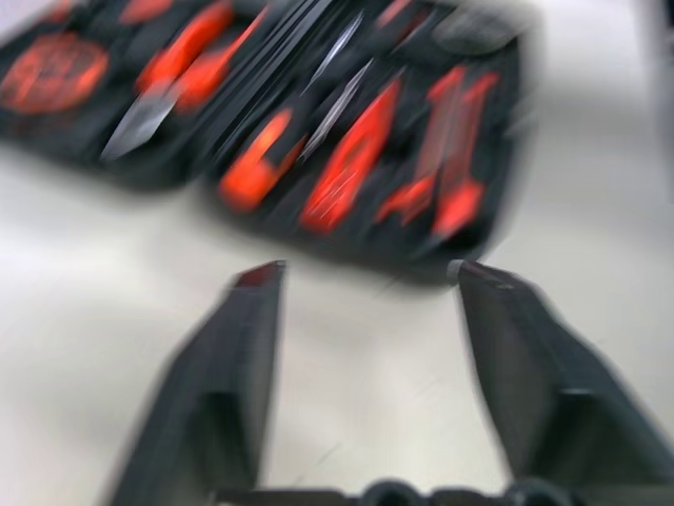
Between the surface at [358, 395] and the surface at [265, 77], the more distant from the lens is the surface at [265, 77].
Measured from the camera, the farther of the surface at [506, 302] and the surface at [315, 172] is the surface at [315, 172].
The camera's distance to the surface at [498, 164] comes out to 200 millimetres.
